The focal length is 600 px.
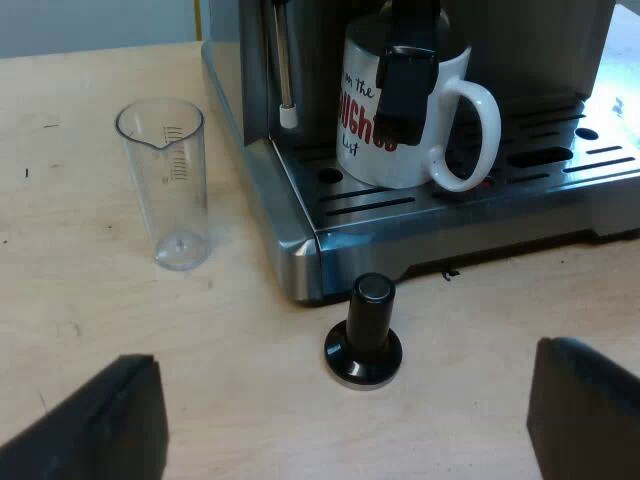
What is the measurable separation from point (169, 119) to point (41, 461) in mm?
331

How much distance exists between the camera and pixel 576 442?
0.102 meters

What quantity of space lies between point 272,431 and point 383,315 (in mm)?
92

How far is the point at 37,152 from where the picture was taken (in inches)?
20.31

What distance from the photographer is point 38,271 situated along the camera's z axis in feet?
1.387

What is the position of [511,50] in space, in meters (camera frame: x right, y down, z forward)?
(0.143, -0.160, 0.478)

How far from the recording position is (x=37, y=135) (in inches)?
20.94

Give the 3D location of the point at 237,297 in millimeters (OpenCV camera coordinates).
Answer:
(-62, 29, 418)

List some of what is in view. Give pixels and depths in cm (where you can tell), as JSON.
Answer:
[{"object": "wooden table", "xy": [90, 300], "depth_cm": 40.8}, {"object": "clear measuring glass", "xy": [165, 185]}, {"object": "thin steam pipe", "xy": [285, 60], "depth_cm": 39.9}, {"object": "white mug", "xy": [389, 167], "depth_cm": 41.1}, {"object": "black knob", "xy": [363, 335], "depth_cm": 35.5}, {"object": "espresso machine", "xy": [290, 240], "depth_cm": 38.5}]

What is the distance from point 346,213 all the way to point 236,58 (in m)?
0.140

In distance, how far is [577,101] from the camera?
52.7 cm

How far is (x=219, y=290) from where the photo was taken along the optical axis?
1.382 ft

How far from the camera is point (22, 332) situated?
1.267 feet

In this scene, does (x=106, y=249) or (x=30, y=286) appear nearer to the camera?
(x=30, y=286)

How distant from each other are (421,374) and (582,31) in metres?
0.313

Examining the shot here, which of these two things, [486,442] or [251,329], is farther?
[251,329]

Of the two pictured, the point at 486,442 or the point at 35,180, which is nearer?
the point at 486,442

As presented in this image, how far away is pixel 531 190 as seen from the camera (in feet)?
1.423
